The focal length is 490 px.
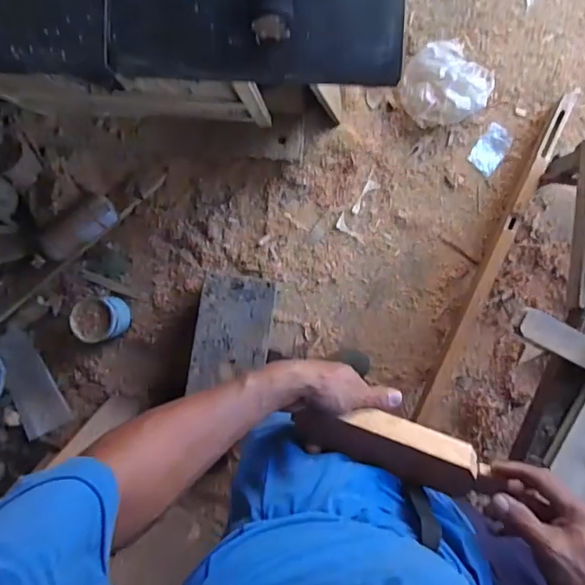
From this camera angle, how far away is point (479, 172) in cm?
134.0

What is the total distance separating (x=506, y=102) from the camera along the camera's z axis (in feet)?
4.411

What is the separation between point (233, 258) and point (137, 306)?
29.8 centimetres

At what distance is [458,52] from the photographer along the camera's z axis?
4.274 feet

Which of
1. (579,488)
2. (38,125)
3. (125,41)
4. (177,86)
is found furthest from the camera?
(38,125)

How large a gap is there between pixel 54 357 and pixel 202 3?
3.826 feet

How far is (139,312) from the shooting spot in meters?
1.373

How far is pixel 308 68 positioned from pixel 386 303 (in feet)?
3.024

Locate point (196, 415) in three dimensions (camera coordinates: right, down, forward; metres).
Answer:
(-0.082, 0.105, 0.420)

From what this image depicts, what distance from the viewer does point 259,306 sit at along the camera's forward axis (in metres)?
1.189

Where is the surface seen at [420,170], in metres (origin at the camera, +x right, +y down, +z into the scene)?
(0.355, -0.338, 1.345)

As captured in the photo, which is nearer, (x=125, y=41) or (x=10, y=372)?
(x=125, y=41)

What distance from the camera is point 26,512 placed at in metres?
0.246

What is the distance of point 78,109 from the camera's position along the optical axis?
1.230 metres

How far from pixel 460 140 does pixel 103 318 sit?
42.19 inches

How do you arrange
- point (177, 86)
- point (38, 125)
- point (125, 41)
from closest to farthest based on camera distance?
point (125, 41), point (177, 86), point (38, 125)

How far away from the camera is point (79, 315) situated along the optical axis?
125.8 centimetres

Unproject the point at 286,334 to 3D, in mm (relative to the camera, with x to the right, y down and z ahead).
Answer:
(-17, 115, 1347)

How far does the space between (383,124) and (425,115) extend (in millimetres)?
116

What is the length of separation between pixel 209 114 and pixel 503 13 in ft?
2.922

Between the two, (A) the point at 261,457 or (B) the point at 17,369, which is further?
(B) the point at 17,369

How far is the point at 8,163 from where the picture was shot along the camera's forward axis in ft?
4.096

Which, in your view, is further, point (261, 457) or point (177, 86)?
point (177, 86)
